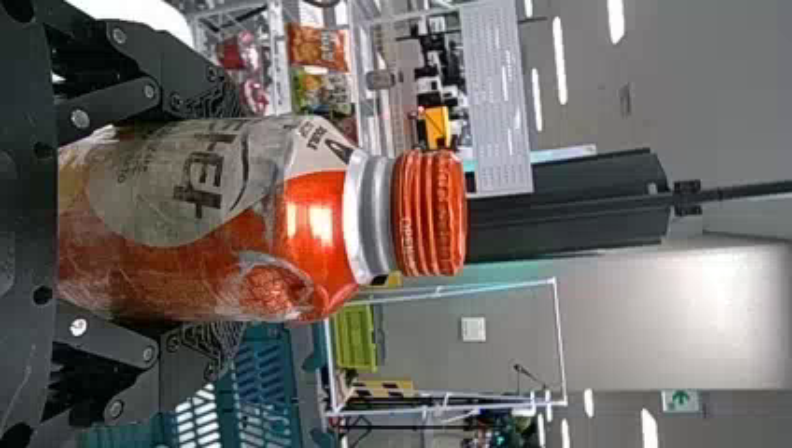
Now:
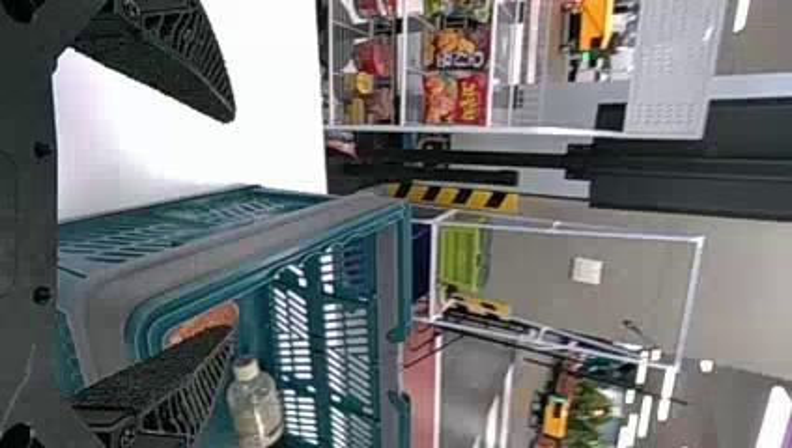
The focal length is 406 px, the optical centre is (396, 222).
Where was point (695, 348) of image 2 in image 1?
[575, 378]
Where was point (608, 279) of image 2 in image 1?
[492, 333]
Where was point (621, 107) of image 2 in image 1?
[471, 174]
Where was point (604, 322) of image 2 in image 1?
[498, 374]
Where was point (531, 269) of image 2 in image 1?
[424, 338]
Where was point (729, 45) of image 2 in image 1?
[536, 138]
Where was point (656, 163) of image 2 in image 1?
[506, 213]
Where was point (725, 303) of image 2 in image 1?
[586, 333]
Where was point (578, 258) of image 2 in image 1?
[463, 318]
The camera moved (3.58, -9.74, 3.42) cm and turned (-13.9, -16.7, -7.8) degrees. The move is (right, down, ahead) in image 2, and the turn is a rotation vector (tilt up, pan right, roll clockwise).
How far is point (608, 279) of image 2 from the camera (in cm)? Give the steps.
Same point in image 1: (492, 333)
Lens distortion: small
Corrected for the turn = (492, 333) rotated by (13.9, 16.7, 7.8) degrees = (612, 259)
Parallax in y = 259 - 279 = -20 px
Pixels from centre = 259 - 222 = 37 px
Depth = (focal length * move down - pixels from centre * move ahead) / parallax = (406 * (-9.74) - 37 * 3.42) / (-20) = (-3954.44 - 126.54) / (-20) = -4080.98 / (-20) = 204.0 cm
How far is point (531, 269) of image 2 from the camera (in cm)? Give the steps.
Same point in image 1: (424, 338)
Lens distortion: small
Corrected for the turn = (424, 338) rotated by (13.9, 16.7, 7.8) degrees = (535, 251)
Parallax in y = 251 - 269 = -18 px
Pixels from centre = 251 - 222 = 29 px
Depth = (focal length * move down - pixels from centre * move ahead) / parallax = (406 * (-9.74) - 29 * 3.42) / (-18) = (-3954.44 - 99.18) / (-18) = -4053.62 / (-18) = 225.2 cm
